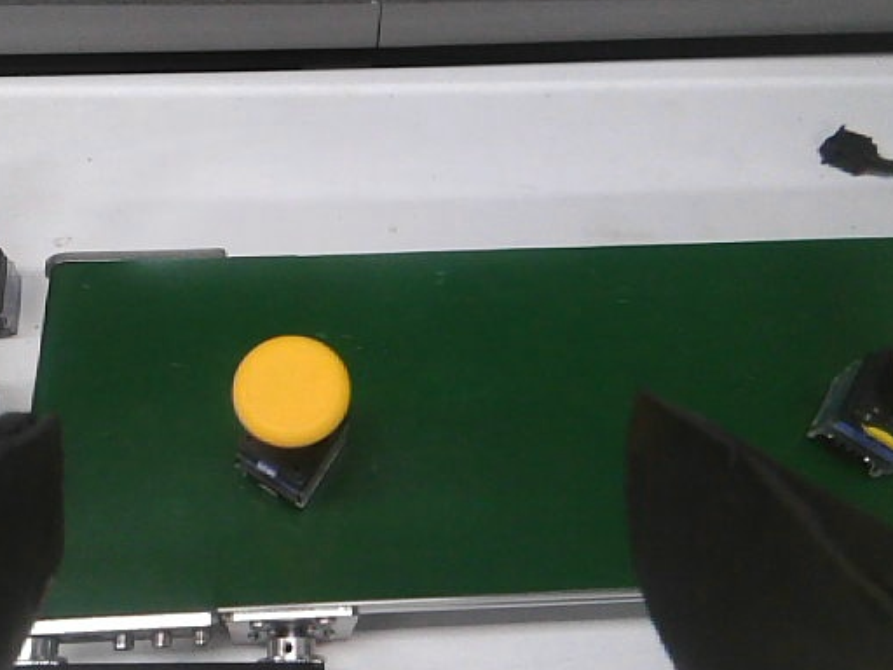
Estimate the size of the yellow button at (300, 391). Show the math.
Actual size ~ 3.9 cm
Edge pixels: (232, 391), (349, 391)
Size in the image = 349 - 232 = 117 px
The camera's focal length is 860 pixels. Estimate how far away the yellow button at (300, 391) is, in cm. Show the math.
Depth = focal length * actual size / size in the image = 860 * 3.9 / 117 = 28.7 cm
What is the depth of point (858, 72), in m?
0.539
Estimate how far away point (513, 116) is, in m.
0.517
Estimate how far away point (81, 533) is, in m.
0.327
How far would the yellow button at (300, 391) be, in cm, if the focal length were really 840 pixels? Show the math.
Depth = focal length * actual size / size in the image = 840 * 3.9 / 117 = 28.0 cm
